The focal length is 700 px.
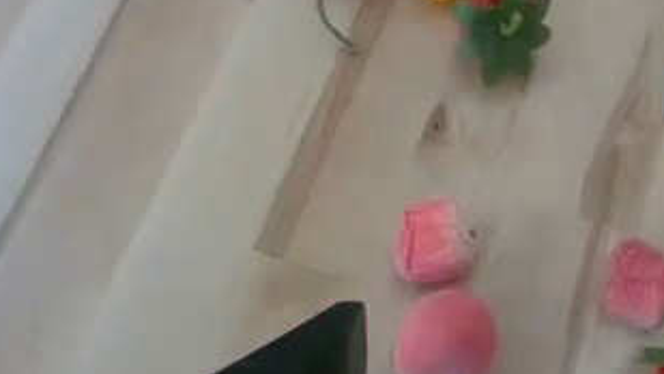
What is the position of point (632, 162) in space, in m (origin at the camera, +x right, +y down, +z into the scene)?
(0.112, -0.010, 0.246)

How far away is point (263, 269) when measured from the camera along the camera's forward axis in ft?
0.853

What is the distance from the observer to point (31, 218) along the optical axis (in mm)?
286

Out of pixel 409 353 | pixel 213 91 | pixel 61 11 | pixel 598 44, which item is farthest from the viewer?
pixel 61 11

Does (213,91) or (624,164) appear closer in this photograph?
(624,164)

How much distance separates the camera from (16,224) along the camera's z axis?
28.6 cm

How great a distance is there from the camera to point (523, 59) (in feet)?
0.840

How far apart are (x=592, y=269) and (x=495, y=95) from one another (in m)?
0.078

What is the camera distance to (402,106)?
273 millimetres

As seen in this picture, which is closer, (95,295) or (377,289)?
(377,289)

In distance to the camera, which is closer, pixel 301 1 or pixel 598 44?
pixel 598 44

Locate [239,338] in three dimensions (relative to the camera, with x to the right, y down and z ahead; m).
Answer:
(-0.031, 0.053, 0.253)

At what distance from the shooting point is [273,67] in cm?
29.0

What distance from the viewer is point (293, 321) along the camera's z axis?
251mm

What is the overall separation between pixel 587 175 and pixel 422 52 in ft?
0.271

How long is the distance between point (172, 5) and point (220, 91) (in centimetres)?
4.8

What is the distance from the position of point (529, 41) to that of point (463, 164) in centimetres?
5.2

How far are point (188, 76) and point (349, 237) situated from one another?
9.6cm

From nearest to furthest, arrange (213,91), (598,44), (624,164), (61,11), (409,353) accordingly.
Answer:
(409,353) < (624,164) < (598,44) < (213,91) < (61,11)

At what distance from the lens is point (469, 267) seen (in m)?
0.238

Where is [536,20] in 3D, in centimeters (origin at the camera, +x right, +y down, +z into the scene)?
(7.5, -6.2, 25.1)

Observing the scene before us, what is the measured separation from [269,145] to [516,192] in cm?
9.6

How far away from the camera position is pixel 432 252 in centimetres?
22.5
